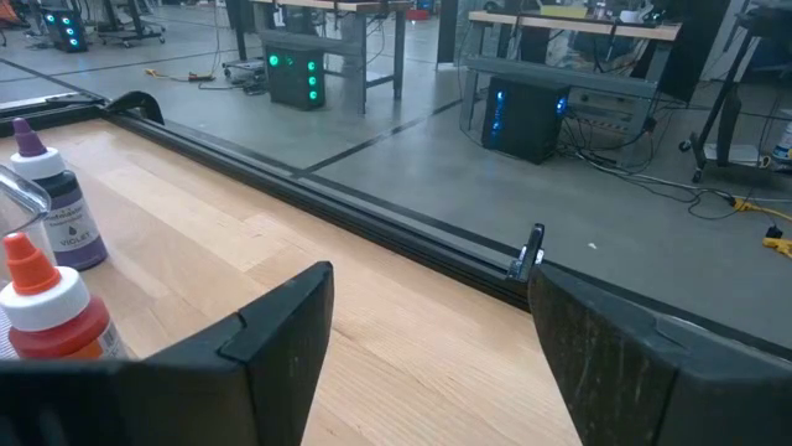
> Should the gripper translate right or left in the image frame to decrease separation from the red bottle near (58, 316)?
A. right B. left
B. left
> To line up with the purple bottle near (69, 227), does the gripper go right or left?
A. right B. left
B. left
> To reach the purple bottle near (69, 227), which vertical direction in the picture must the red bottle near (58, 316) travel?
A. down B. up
B. up
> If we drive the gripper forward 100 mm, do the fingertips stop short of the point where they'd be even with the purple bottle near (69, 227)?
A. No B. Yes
B. Yes
